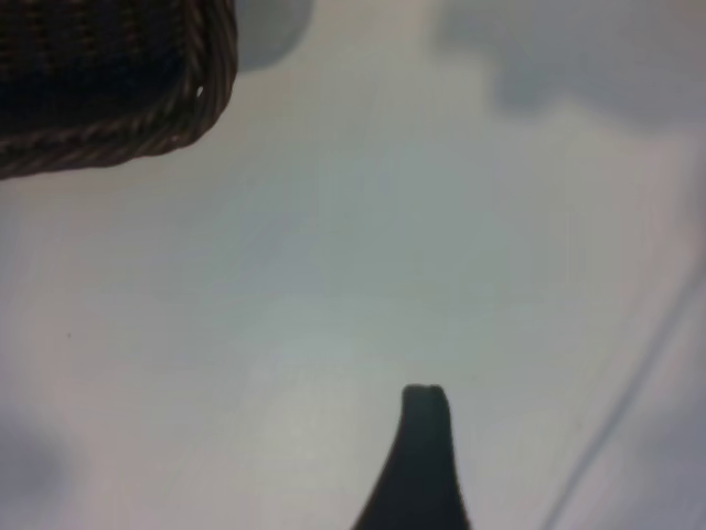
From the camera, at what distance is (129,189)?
293 millimetres

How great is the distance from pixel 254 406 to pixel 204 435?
0.107 ft

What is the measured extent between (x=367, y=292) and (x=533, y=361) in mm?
93

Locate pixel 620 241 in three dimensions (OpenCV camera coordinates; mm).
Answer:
(130, -6, 281)

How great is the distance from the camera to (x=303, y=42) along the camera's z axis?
27.7 cm

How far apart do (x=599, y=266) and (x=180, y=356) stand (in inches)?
8.75

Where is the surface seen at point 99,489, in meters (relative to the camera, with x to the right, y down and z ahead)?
(-0.144, 0.133, 0.321)

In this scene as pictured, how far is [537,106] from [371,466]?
204 millimetres

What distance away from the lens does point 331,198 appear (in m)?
0.286

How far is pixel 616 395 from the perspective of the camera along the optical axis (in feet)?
0.974

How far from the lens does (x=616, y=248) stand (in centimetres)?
28.2

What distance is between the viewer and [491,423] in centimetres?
30.4

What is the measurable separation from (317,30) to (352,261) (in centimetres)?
11.5

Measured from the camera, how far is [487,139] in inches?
10.90

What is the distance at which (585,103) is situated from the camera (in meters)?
0.271

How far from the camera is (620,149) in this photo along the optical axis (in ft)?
0.897

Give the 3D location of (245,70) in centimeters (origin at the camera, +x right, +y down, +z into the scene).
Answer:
(-5.5, -9.0, 28.0)

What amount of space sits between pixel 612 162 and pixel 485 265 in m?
0.077
